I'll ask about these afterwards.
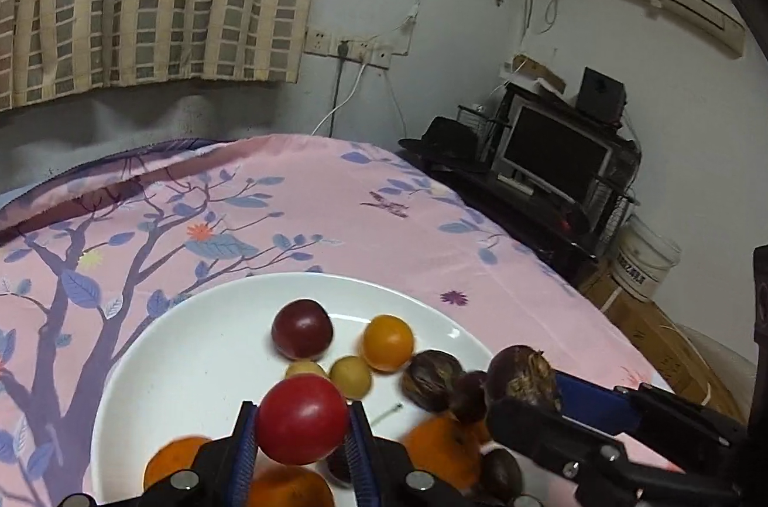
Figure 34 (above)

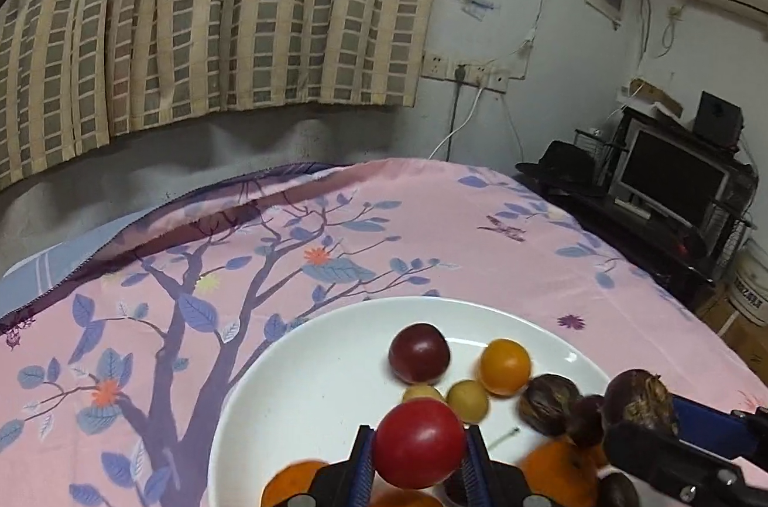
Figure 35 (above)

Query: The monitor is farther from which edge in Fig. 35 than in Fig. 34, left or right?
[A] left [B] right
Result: A
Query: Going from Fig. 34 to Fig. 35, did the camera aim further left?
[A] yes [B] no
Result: A
